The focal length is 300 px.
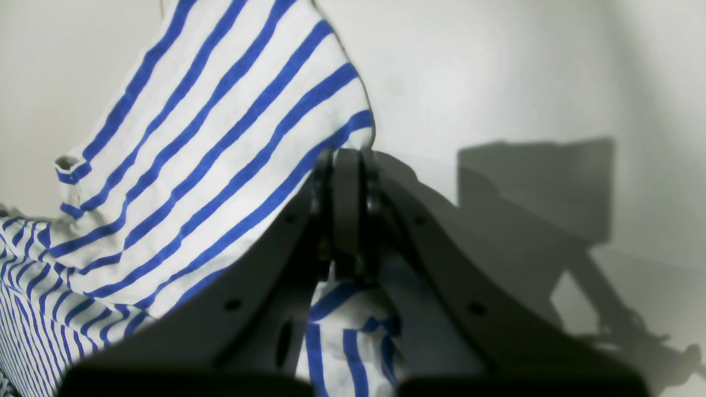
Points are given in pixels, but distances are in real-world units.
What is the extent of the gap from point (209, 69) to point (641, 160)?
0.174 metres

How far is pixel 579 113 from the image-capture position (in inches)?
3.76

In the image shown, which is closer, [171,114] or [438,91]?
[438,91]

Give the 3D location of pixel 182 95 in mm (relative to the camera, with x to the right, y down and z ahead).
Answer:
(-88, -53, 154)

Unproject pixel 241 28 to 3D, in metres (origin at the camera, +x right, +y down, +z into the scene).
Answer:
(-0.050, -0.075, 0.134)

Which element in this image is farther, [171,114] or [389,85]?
[171,114]

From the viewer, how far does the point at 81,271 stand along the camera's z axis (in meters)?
0.218

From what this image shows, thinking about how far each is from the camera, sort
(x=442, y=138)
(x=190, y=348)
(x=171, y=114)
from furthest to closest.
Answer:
1. (x=171, y=114)
2. (x=442, y=138)
3. (x=190, y=348)

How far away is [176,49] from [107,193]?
0.109m

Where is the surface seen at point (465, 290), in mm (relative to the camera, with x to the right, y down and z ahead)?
(23, 19, 61)

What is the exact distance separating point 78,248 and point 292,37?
8.63 inches

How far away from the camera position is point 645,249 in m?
0.096

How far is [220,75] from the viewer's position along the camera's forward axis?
5.63 inches

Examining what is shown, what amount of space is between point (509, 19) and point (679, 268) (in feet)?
0.315

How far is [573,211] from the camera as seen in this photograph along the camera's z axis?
10.1 cm

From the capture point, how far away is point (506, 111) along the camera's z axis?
103 mm

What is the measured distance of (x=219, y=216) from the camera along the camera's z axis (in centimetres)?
16.0

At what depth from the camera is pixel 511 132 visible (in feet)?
0.339

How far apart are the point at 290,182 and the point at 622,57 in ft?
0.414

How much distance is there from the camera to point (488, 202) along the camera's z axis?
110 mm

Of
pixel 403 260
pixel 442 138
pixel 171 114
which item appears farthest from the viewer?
pixel 171 114

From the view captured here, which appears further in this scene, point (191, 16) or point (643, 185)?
point (191, 16)
